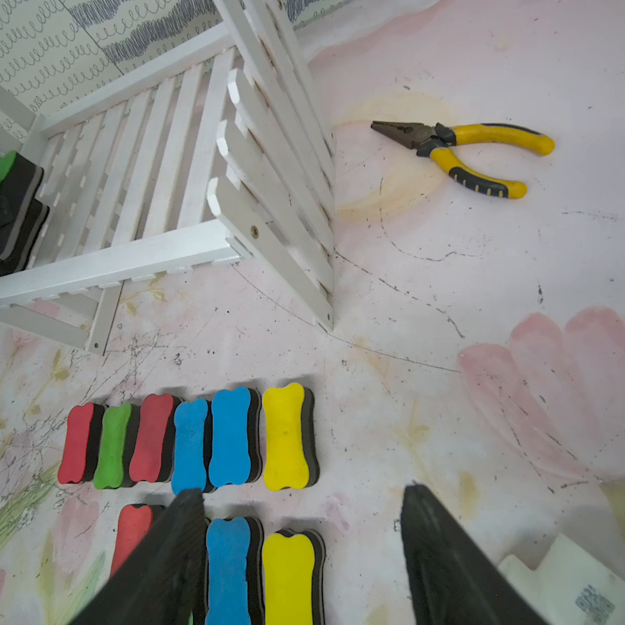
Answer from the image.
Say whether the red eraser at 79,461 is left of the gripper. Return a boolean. True
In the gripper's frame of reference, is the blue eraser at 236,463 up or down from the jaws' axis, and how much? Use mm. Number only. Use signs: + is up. -137
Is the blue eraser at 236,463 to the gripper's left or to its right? left
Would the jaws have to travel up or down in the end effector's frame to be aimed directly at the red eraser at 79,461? down
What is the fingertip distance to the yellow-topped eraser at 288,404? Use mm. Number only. 178
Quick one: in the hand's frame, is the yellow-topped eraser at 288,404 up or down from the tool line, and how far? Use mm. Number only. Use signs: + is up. -98
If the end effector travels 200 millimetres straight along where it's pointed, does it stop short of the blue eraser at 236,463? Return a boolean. False
